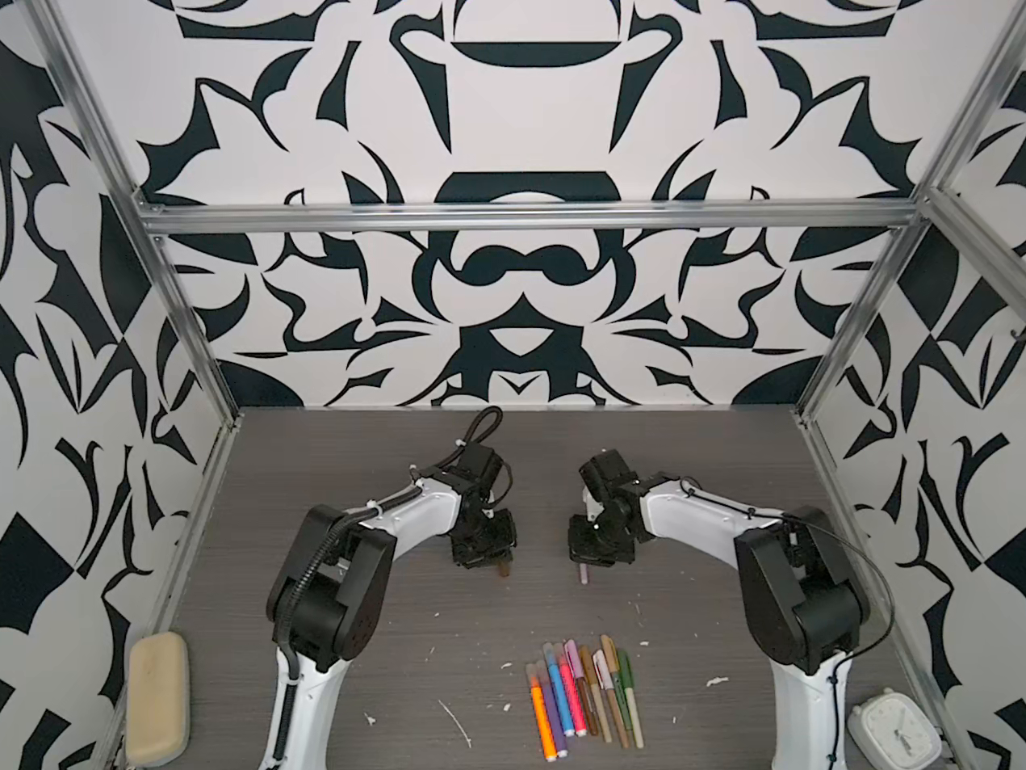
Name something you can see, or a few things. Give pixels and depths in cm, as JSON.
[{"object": "purple highlighter pen", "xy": [554, 719], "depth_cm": 84.0}, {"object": "orange highlighter pen", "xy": [542, 719], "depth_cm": 83.9}]
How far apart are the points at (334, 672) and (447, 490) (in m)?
0.250
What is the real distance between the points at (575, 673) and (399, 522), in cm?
40.7
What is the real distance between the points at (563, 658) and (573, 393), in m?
0.548
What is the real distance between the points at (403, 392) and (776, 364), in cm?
74.2
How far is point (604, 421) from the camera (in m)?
1.266
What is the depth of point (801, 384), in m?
1.231
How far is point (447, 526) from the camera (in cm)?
74.8
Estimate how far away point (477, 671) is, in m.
0.897
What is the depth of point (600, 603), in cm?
96.4
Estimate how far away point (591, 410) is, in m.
1.265
